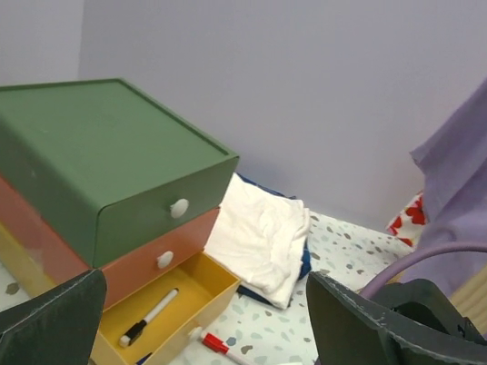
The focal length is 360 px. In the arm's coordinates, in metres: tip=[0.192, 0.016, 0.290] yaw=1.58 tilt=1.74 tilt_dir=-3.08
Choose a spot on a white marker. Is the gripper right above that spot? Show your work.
White marker: at (134, 331)
Where the gripper would land: (171, 364)
Error right in the image ≈ -0.020 m
Error up in the image ≈ 0.144 m
Image right, in the arm's axes = (cos(yaw), sin(yaw)) = (cos(1.58), sin(1.58)) = (-0.009, 1.000)
Image up, in the arm's axes = (-sin(yaw), cos(yaw)) = (-1.000, -0.009)
Move = error right * image right + error up * image up = -0.020 * (-0.009, 1.000) + 0.144 * (-1.000, -0.009) = (-0.144, -0.021) m
Target = tip + move = (0.192, 0.016) + (-0.144, -0.021) = (0.048, -0.005) m
Distance to move = sqrt((-0.144)^2 + (-0.021)^2) = 0.146 m
Lined up (within 0.02 m)? 0.146 >= 0.02, so no
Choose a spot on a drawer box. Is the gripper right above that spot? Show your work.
Drawer box: at (114, 172)
Where the gripper would land: (171, 364)
Error right in the image ≈ -0.069 m
Error up in the image ≈ 0.162 m
Image right, in the arm's axes = (cos(yaw), sin(yaw)) = (cos(1.58), sin(1.58)) = (-0.009, 1.000)
Image up, in the arm's axes = (-sin(yaw), cos(yaw)) = (-1.000, -0.009)
Move = error right * image right + error up * image up = -0.069 * (-0.009, 1.000) + 0.162 * (-1.000, -0.009) = (-0.161, -0.070) m
Target = tip + move = (0.192, 0.016) + (-0.161, -0.070) = (0.031, -0.054) m
Distance to move = sqrt((-0.161)^2 + (-0.070)^2) = 0.176 m
Lined up (within 0.02 m)? 0.176 >= 0.02, so no
